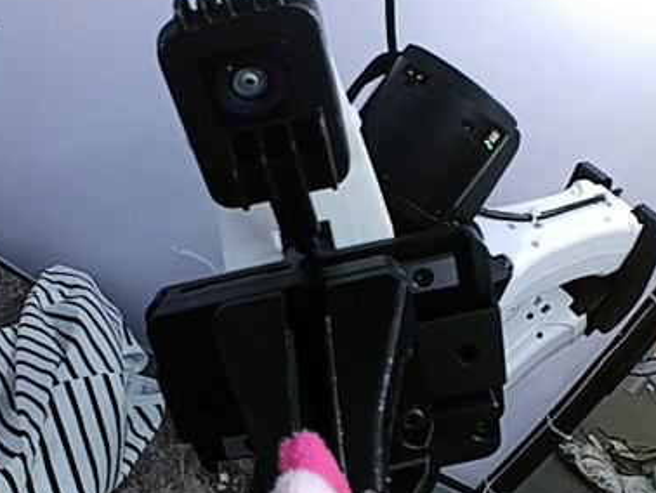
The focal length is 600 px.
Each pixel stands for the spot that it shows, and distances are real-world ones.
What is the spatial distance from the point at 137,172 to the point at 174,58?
1.812ft

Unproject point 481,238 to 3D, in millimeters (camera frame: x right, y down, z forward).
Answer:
(46, -3, 174)

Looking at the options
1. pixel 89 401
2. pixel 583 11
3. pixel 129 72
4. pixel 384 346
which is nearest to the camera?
pixel 384 346

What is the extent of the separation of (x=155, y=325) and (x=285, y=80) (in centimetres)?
7.5

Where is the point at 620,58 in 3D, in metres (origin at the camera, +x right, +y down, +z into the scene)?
(0.312, -0.206, 0.566)

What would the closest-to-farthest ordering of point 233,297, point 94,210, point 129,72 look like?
point 233,297
point 129,72
point 94,210

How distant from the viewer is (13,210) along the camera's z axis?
0.663 m

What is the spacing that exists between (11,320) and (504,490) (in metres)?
0.656

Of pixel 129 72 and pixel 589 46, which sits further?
pixel 129 72

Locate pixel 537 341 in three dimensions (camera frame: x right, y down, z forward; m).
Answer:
(0.168, 0.073, 0.454)

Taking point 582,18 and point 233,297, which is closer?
point 233,297

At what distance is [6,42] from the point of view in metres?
0.604

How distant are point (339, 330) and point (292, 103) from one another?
0.173 feet

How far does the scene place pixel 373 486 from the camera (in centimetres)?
10.5

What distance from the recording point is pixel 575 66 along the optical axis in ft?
1.883

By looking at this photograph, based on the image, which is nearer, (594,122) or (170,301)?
(170,301)

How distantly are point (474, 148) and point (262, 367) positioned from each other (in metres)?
0.134

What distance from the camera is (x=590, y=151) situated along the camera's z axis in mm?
599

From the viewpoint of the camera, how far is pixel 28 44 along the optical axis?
60.4 centimetres

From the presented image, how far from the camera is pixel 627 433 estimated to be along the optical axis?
12.364 ft

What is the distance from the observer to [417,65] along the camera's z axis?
0.226 meters

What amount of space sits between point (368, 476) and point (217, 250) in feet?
1.878

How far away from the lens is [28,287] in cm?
61.2
